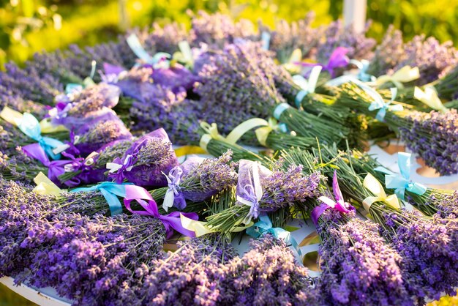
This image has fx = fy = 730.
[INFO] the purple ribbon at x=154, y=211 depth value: 982 mm
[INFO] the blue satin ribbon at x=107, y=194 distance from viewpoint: 1002 mm
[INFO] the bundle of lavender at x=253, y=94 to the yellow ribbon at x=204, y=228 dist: 357 mm
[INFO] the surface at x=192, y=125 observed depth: 1207 mm
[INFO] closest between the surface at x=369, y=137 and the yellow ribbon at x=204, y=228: The yellow ribbon at x=204, y=228
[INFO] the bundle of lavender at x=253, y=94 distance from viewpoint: 1228 mm
